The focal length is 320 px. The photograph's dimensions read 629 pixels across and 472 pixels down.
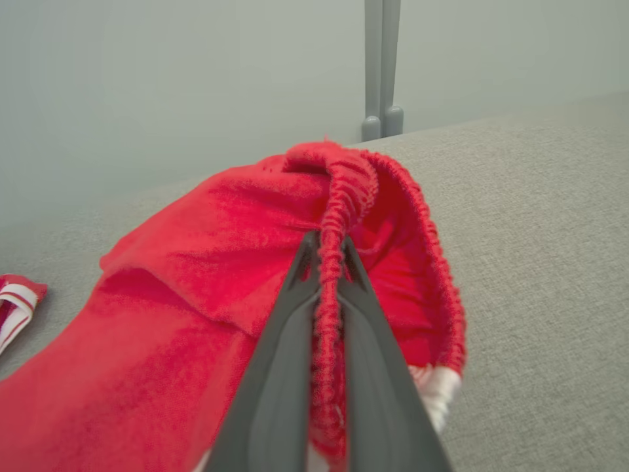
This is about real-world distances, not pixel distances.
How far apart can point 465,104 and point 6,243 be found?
2.410 feet

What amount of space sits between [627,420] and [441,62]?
22.50 inches

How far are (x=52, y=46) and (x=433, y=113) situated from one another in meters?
0.644

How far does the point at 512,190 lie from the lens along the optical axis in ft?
0.837

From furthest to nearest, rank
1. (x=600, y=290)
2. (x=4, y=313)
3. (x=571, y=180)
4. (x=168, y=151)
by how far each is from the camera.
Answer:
(x=168, y=151) → (x=571, y=180) → (x=4, y=313) → (x=600, y=290)

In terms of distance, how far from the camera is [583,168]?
0.880 ft

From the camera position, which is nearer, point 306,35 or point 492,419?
point 492,419

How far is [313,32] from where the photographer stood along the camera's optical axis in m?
0.497

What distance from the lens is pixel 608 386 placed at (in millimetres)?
160

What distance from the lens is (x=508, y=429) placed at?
15.3cm

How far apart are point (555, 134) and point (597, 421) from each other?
10.58 inches

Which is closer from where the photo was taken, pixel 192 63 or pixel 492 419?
pixel 492 419

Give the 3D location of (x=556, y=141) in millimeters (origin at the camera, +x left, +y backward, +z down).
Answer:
(-233, -301, -91)

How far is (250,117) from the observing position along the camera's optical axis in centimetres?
57.2

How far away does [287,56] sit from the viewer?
1.681ft

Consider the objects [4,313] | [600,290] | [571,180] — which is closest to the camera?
[600,290]

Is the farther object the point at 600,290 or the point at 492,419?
the point at 600,290

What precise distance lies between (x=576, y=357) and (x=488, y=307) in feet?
0.160

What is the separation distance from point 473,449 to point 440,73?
602 mm

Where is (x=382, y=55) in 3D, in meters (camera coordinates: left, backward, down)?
(-0.114, -0.530, -0.306)

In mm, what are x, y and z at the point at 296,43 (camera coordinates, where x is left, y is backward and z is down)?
(29, -502, -310)

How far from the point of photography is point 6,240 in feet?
0.922

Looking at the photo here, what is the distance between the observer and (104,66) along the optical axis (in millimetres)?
455
